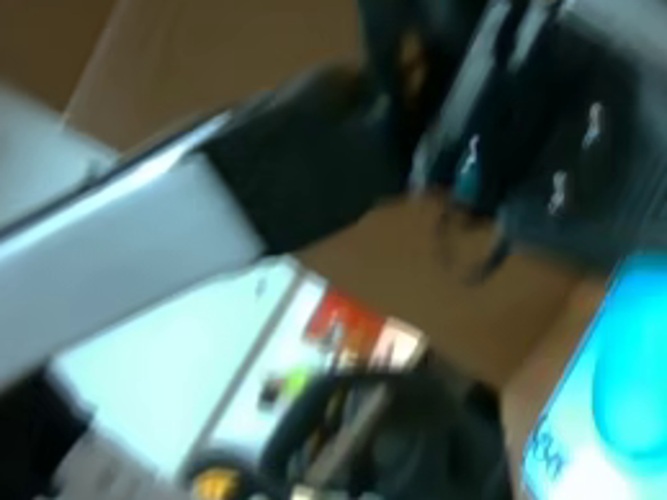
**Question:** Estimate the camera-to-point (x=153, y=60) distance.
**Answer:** about 98.3 centimetres

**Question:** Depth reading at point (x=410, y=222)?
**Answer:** about 93.1 centimetres

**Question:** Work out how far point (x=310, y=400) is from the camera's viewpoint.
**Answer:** about 199.6 centimetres

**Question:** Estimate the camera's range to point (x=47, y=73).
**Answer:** about 101.9 centimetres

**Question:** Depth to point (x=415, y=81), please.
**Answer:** about 32.6 centimetres

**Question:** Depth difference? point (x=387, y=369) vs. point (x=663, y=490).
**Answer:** about 186.3 centimetres

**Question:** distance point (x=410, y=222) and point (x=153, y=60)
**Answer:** about 33.4 centimetres

